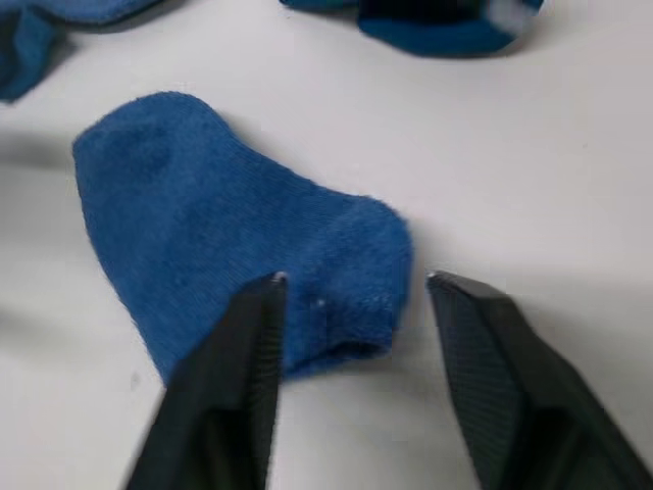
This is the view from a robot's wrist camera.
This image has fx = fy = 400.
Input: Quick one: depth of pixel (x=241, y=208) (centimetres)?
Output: 13.4
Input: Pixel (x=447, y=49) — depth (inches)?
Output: 6.4
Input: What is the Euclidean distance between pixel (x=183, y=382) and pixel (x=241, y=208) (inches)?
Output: 3.1
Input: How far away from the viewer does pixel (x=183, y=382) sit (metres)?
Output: 0.062
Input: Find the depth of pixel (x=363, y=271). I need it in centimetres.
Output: 11.0
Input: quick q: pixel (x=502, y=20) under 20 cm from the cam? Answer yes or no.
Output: Yes
